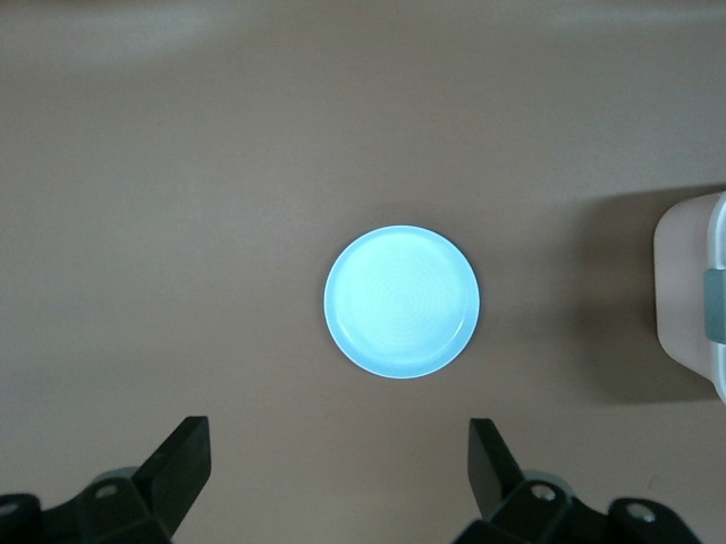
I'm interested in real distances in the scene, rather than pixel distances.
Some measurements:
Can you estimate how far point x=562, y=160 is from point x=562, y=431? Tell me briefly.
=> About 0.334 meters.
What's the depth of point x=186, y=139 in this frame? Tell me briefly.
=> Somewhere near 0.545 meters.
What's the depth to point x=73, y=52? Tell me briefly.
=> About 0.545 meters.
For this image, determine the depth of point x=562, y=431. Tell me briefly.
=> That's 0.548 meters.
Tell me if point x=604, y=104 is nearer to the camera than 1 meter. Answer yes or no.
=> yes
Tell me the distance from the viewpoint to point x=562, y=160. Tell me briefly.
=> 0.519 meters or so.
